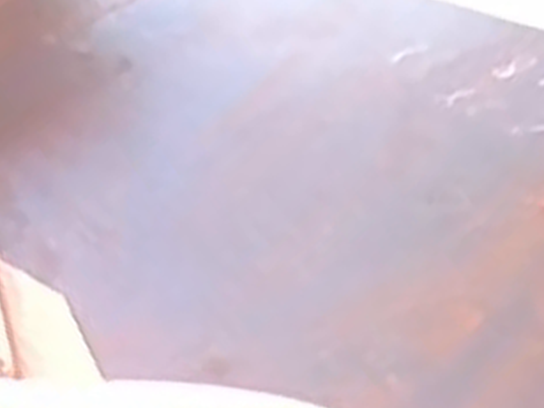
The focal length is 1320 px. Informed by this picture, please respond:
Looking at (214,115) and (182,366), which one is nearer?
(182,366)

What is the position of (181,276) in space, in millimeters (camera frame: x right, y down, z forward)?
(-34, 28, 506)

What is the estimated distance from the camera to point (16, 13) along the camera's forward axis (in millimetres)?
670

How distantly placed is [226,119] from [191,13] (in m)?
0.093

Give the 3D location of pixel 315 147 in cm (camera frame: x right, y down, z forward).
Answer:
(1.8, -2.4, 55.9)

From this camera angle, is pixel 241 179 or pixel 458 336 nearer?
pixel 458 336

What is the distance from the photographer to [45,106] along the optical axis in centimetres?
60.1

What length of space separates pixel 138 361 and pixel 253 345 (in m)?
0.041

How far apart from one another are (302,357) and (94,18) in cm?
26.9

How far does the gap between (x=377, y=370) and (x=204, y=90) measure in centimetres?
19.4

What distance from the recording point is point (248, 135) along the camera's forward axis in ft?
1.869

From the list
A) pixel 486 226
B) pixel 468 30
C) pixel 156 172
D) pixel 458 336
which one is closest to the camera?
pixel 458 336

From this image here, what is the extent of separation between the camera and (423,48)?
2.014 ft

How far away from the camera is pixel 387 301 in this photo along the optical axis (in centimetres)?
47.5

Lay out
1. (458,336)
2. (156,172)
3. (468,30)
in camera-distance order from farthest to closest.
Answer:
(468,30) → (156,172) → (458,336)

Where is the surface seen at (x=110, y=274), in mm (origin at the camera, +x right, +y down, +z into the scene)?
(-62, 27, 512)

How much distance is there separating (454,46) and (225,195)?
5.61 inches

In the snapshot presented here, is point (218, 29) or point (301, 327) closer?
point (301, 327)

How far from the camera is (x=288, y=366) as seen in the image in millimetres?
455

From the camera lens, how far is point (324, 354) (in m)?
0.456

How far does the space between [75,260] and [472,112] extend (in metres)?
0.180

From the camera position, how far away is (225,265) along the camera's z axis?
1.662ft

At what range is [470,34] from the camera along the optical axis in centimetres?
61.6
